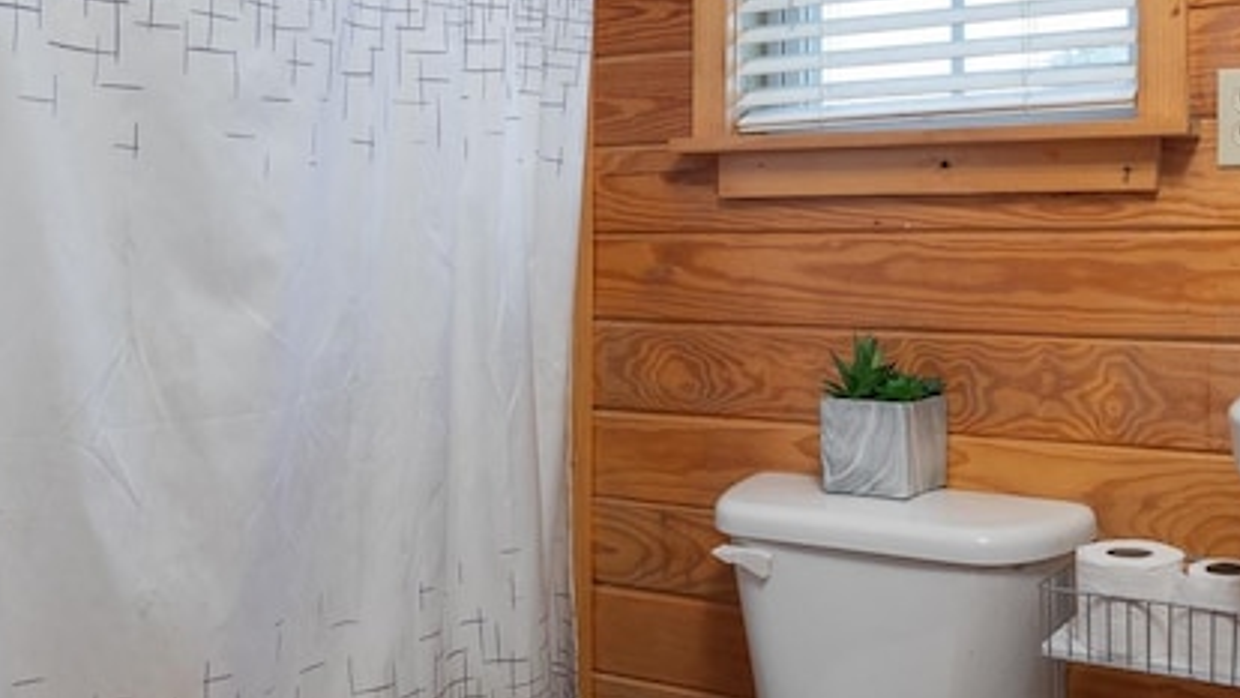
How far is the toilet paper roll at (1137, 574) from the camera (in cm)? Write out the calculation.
Edge pixels: (1074, 565), (1184, 573)
Physical size ≈ 11.4 cm
Apparent size = sqrt((1184 - 1074)^2 + (573 - 565)^2) = 110 px
Focal length ≈ 1420 px
Depth = focal length * physical size / apparent size = 1420 * 11.4 / 110 = 147.2 cm
